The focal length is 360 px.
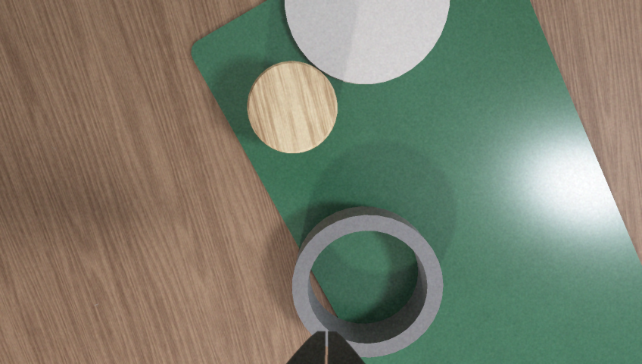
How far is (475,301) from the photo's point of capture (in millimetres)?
257

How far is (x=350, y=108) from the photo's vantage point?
0.781 ft

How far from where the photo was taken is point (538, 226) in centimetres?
24.8

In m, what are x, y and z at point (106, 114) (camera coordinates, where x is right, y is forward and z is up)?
(-0.143, 0.243, 0.045)

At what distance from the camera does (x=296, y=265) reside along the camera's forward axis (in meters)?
0.230

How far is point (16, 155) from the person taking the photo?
0.816 ft

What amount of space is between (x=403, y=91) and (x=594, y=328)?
0.709 feet

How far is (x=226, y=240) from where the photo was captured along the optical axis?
0.255 metres

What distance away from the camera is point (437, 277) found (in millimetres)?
230

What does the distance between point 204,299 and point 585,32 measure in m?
0.309

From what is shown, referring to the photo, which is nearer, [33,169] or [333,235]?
[333,235]

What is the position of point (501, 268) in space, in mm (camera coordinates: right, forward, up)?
(125, 253, -60)

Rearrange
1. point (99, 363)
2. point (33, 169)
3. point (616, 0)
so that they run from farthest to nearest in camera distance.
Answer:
point (99, 363), point (33, 169), point (616, 0)

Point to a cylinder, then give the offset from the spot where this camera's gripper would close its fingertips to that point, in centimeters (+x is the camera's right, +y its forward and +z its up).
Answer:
(292, 107), offset (-1.8, 7.1, 10.2)

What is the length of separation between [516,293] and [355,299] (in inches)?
4.45

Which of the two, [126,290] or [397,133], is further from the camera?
[126,290]

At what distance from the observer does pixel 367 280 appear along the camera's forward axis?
10.09 inches

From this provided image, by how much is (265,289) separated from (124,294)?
0.335 ft
